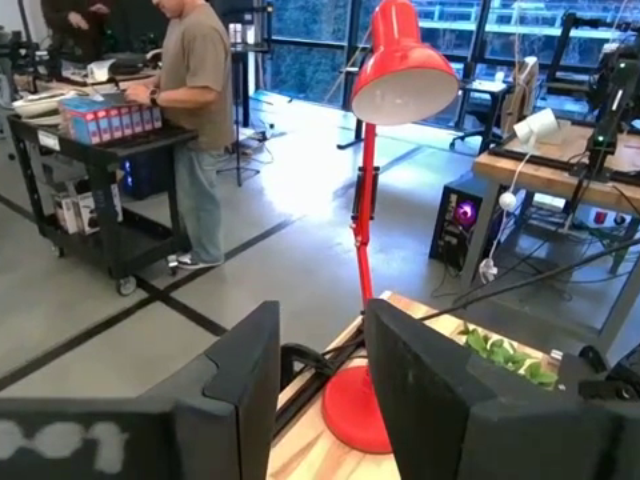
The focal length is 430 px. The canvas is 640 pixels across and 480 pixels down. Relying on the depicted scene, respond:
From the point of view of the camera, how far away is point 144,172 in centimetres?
332.0

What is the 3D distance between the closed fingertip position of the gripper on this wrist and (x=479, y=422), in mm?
55

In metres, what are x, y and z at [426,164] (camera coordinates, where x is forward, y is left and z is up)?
(4.591, -1.093, 0.783)

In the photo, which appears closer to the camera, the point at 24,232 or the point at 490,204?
the point at 490,204

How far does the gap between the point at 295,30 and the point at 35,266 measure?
4.364 meters

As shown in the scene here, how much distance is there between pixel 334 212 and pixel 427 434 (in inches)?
131.70

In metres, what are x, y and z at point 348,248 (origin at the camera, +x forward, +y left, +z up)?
(2.929, -0.188, -0.058)

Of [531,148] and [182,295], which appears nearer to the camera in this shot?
[531,148]

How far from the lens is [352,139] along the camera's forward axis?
5144mm

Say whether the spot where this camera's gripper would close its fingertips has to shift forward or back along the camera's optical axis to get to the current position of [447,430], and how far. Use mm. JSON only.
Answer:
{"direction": "back", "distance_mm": 43}

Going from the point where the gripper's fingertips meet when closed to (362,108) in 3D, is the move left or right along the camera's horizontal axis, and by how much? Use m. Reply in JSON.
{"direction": "right", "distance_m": 0.049}

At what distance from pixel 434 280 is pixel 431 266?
0.177m

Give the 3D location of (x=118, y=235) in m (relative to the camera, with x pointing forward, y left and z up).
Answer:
(2.150, 1.041, 0.024)

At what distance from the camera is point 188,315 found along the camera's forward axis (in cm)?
218.3

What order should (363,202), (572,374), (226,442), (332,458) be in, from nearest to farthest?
(226,442) < (332,458) < (363,202) < (572,374)

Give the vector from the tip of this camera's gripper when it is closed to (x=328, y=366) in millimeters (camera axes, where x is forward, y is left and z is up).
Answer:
(593, -12, -185)

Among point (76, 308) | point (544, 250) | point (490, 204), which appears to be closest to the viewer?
point (490, 204)

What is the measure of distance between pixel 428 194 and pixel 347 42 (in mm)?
2591

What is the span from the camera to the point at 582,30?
3367 mm

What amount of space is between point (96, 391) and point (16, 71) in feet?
9.256

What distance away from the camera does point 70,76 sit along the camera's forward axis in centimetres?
299.4

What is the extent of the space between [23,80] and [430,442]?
3.968 m

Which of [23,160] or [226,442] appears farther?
[23,160]

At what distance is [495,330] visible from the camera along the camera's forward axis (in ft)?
6.983

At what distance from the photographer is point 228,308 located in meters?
2.259

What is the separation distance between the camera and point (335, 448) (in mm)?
606

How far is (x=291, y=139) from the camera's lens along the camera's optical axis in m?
5.136
